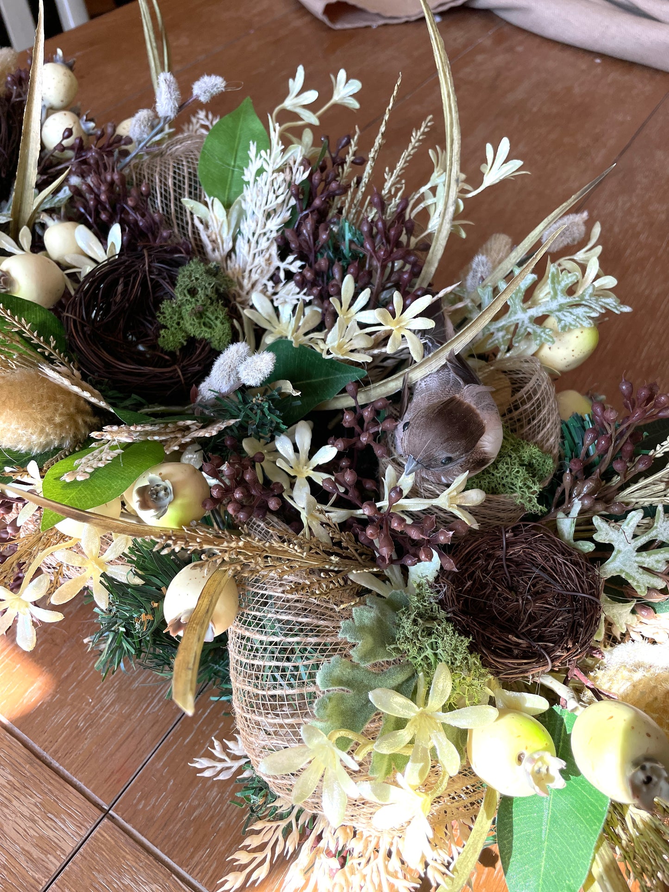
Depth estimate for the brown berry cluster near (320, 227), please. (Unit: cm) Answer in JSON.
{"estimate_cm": 54.6}
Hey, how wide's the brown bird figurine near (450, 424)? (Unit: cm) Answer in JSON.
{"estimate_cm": 4.9}
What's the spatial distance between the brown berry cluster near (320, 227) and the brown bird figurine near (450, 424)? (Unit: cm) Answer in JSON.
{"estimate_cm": 15.7}
